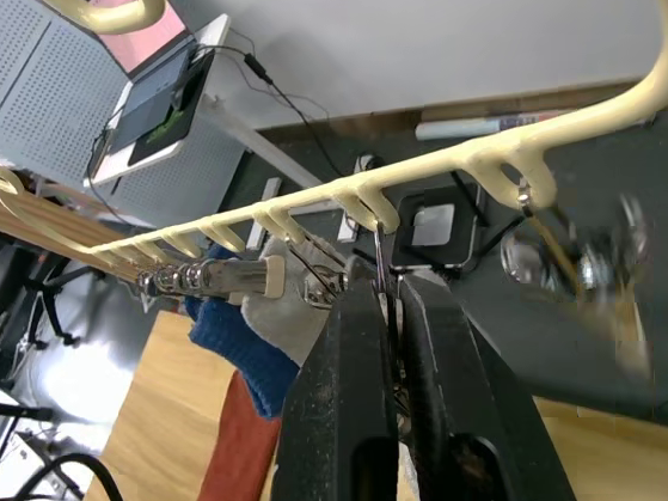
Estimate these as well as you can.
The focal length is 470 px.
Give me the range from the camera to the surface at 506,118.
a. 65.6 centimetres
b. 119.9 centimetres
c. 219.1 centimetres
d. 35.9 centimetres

b.

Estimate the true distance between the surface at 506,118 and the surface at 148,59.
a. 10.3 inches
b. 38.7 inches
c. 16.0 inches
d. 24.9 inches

b.

